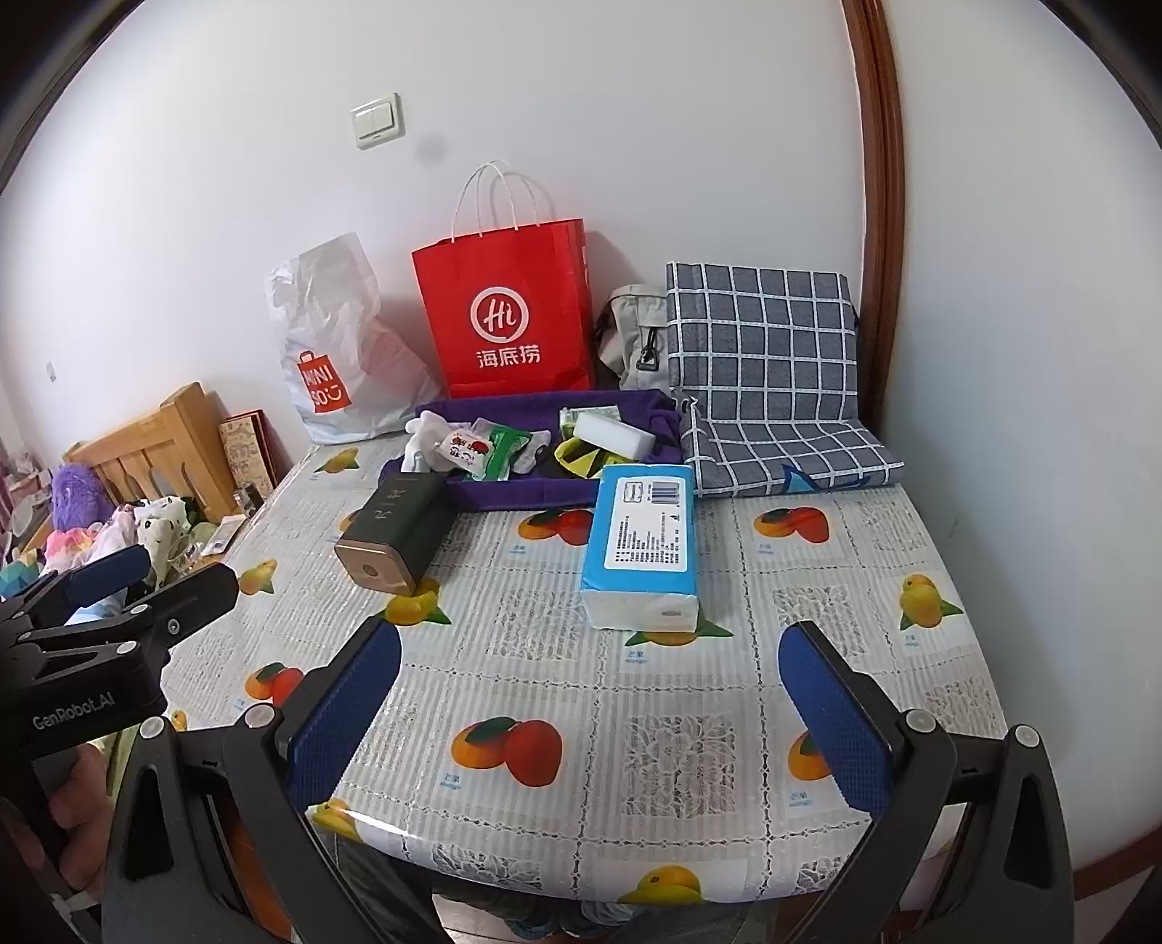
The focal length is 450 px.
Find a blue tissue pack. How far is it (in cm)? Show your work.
Position in the image: (642, 542)
Edges: (586, 547), (696, 549)
Span in pixels = √((696 - 586)² + (549 - 547)²) = 110 px
Real span ≈ 8.9 cm
Depth = focal length · real span / span in pixels = 450 · 8.9 / 110 = 36.4 cm
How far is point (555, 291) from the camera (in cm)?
56.4
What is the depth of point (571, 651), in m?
0.349
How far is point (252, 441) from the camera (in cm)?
83.1
